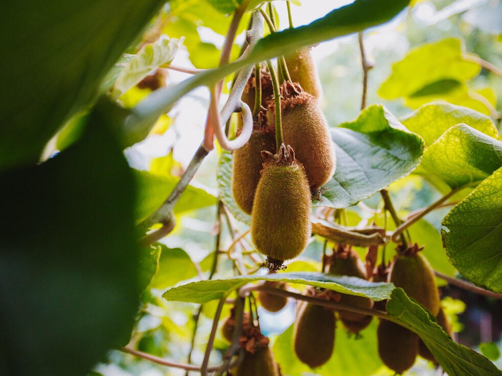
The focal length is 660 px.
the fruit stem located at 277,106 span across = 3 millimeters
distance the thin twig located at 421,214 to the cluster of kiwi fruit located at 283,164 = 150 millimeters
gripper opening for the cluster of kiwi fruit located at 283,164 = 60 millimeters
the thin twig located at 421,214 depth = 479 millimeters
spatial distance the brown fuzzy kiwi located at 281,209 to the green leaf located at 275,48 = 111 millimeters
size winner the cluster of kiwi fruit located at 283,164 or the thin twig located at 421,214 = the cluster of kiwi fruit
